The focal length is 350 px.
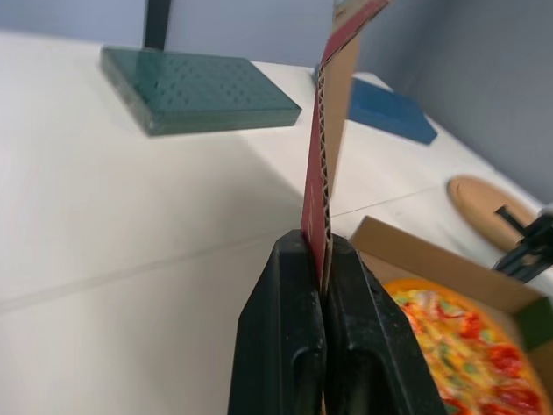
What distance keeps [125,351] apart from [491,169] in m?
0.779

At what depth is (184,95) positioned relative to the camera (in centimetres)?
43.5

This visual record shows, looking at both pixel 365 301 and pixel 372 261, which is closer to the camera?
pixel 365 301

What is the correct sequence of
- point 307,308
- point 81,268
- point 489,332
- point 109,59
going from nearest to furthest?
point 307,308, point 81,268, point 489,332, point 109,59

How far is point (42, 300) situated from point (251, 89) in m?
0.390

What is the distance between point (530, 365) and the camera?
34.9 cm

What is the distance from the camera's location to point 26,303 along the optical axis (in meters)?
0.223

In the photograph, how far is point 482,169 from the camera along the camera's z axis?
0.716 meters

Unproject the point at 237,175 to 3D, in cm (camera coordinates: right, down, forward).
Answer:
(-4.5, -3.7, 40.3)

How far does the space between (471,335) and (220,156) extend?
321 millimetres

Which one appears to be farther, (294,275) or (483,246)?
(483,246)

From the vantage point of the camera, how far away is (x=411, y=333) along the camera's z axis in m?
0.062

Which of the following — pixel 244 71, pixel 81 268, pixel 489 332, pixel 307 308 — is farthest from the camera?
pixel 244 71

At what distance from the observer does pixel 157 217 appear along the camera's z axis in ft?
1.028

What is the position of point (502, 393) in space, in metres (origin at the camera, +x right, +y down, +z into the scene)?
(0.185, 0.152, 0.280)

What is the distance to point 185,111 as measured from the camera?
1.338 ft

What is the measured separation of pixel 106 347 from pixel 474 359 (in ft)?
0.975

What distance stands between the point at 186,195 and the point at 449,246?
0.344m

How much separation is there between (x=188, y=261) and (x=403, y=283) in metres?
0.204

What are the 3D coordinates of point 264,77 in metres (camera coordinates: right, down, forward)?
(-0.019, -0.212, 0.569)

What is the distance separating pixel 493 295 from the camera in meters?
0.384

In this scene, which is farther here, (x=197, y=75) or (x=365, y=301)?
(x=197, y=75)

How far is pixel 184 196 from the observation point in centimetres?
34.4
